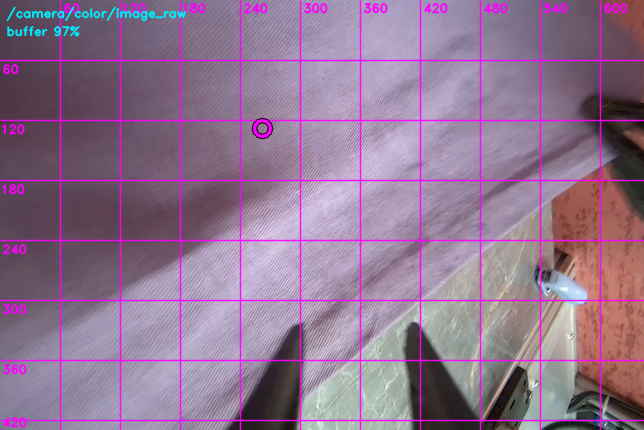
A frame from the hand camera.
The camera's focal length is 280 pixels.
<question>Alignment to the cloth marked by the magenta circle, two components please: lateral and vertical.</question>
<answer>Left: 4.1 cm / up: 5.1 cm</answer>
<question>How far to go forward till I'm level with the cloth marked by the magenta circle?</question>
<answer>Around 6.3 cm</answer>
